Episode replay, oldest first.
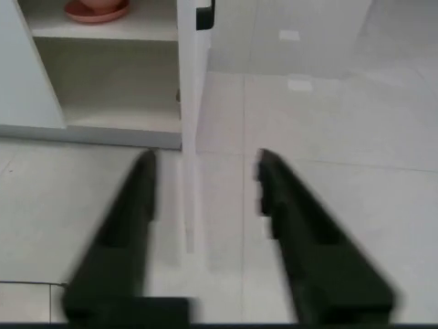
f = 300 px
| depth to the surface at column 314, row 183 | 0.841 metres |
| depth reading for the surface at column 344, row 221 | 0.764 metres |
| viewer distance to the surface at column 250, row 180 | 0.829 metres |
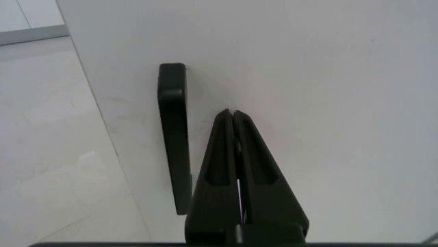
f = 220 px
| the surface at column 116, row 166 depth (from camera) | 0.817 metres |
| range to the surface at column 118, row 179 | 0.774 metres |
